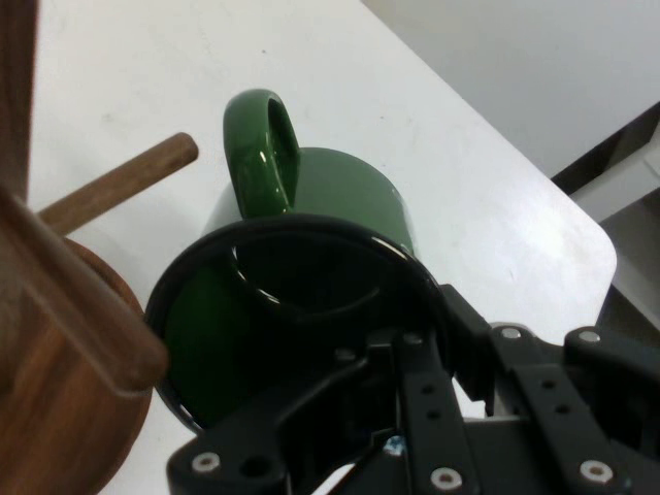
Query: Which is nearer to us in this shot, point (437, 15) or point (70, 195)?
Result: point (70, 195)
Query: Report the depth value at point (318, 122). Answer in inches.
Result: 18.3 inches
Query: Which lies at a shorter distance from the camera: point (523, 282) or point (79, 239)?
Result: point (79, 239)
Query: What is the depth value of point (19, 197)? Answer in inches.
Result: 4.8 inches
